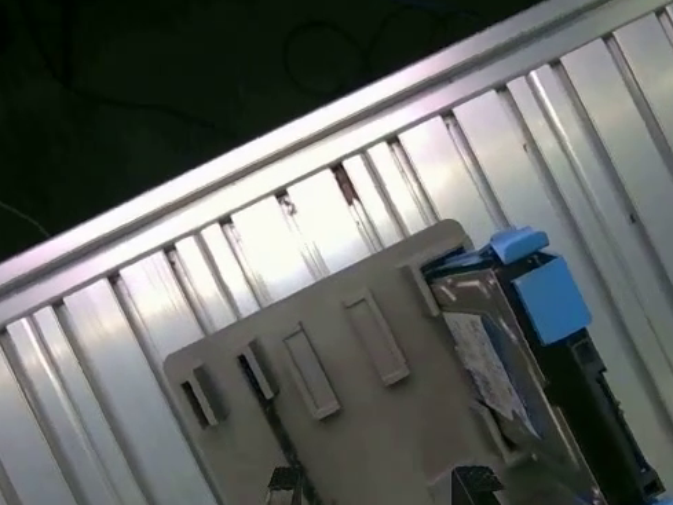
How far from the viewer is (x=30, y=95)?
1.20 m

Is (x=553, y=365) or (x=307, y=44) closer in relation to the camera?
(x=553, y=365)

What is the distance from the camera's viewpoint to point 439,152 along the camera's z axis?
0.35 meters

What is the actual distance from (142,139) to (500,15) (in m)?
0.82

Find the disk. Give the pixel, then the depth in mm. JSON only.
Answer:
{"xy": [514, 358], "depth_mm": 214}

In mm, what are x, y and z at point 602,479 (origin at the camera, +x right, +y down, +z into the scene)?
(95, 81, 189)

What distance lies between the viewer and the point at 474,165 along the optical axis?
1.177 ft

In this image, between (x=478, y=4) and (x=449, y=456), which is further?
(x=478, y=4)

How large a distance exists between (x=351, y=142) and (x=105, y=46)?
1056 millimetres

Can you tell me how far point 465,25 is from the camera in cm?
120.6

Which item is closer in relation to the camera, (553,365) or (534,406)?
(553,365)

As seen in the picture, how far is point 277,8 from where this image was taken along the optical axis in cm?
120.7

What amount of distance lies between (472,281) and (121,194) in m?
1.10

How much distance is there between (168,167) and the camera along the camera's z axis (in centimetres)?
118.8

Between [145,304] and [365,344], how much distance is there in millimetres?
142

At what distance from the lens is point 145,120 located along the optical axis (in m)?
1.19

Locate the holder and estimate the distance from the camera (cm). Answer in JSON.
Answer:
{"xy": [362, 396], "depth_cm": 33.3}

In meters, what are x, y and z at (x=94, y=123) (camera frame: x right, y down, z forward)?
(-0.521, -0.278, 1.192)

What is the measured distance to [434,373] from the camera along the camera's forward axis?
1.096 ft
